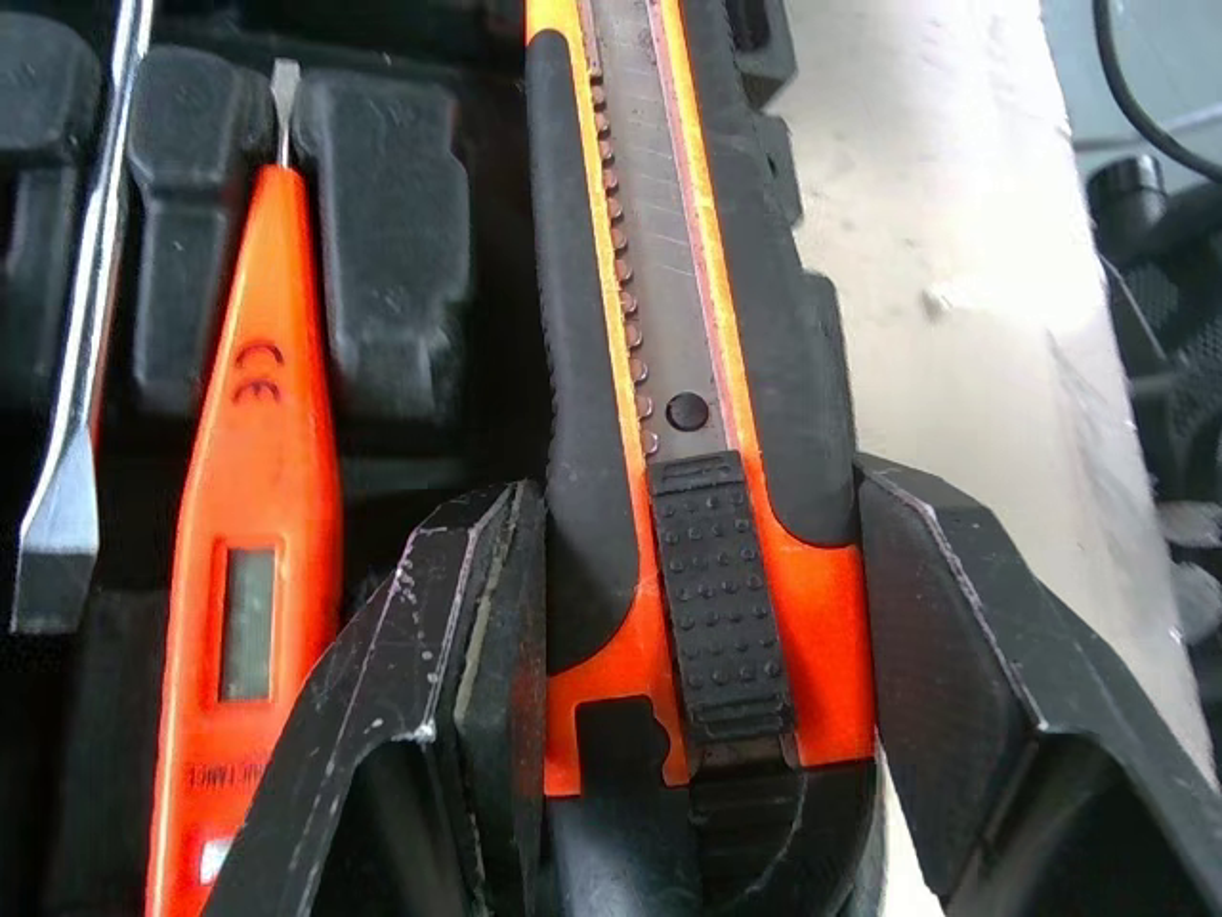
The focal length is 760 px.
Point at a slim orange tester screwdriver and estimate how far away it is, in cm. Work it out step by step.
Pixel: (245, 574)
Endpoints: (185, 486), (341, 499)
Size in pixels = sqrt((341 - 185)**2 + (499 - 486)**2) = 157 px
Physical size ~ 1.7 cm
Distance from the camera = focal length * physical size / size in pixels = 760 * 1.7 / 157 = 8.2 cm
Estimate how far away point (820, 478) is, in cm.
9.6
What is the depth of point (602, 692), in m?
0.090
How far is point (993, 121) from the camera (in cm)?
16.1
